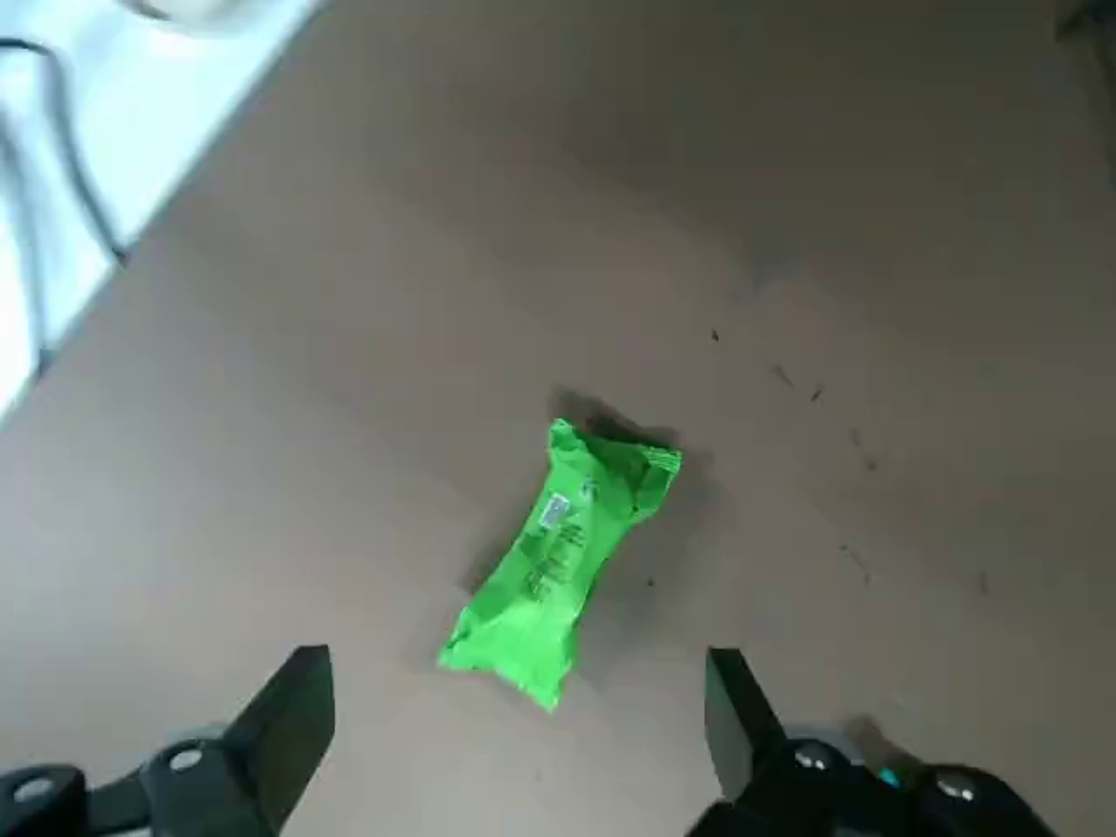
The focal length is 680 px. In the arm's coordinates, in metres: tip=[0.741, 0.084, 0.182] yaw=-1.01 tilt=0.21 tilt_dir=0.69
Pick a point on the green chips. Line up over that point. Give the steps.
Green chips: at (558, 558)
Going straight down, the gripper lands at: (549, 581)
Error right in the picture: about 0.004 m
Error up in the picture: about 0.008 m
Picture right, in the arm's axes = (cos(yaw), sin(yaw)) = (cos(-1.01), sin(-1.01)) = (0.532, -0.847)
Picture up, in the arm's axes = (-sin(yaw), cos(yaw)) = (0.847, 0.532)
Move = error right * picture right + error up * picture up = 0.004 * (0.532, -0.847) + 0.008 * (0.847, 0.532) = (0.009, 0.001) m
Target = tip + move = (0.741, 0.084) + (0.009, 0.001) = (0.750, 0.085) m
Distance to move = sqrt(0.009^2 + 0.001^2) = 0.009 m
Lined up before moving (within 0.02 m)? 0.009 < 0.02, so yes
